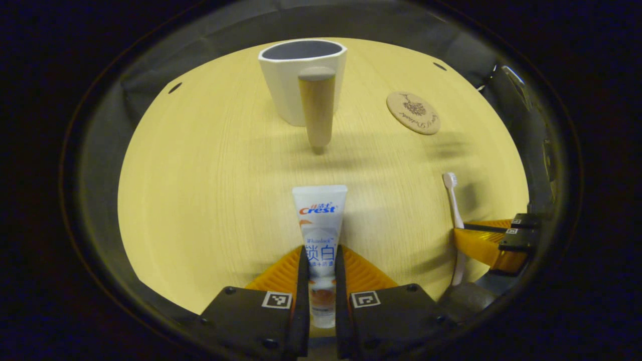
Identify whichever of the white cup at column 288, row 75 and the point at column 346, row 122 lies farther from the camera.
Comparing the white cup at column 288, row 75 with the point at column 346, row 122, the object at greater depth is the point at column 346, row 122.
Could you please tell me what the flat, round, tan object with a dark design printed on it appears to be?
A coaster
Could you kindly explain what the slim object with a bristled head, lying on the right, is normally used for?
It is normally used for brushing teeth.
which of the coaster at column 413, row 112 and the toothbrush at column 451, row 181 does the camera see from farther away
As for the coaster at column 413, row 112 and the toothbrush at column 451, row 181, the farther away is the coaster.
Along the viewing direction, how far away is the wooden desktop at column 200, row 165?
The wooden desktop at column 200, row 165 has a depth from the camera of 0.165 m.
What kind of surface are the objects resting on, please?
A light wood-grain tabletop
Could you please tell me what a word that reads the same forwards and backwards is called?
It is called a palindrome.
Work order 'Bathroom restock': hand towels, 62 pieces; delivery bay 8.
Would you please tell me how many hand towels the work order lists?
The work order lists 62 pieces of hand towels.
